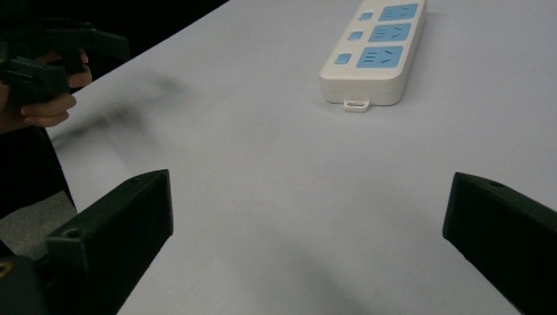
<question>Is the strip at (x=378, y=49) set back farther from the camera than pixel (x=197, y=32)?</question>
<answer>no</answer>
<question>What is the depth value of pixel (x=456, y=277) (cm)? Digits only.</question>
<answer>14.8</answer>
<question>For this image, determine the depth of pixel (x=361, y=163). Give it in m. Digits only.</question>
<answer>0.215</answer>
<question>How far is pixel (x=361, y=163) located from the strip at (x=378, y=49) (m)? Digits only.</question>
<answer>0.114</answer>
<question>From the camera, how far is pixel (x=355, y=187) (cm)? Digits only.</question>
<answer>20.3</answer>
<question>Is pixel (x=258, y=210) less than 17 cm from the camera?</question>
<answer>no</answer>
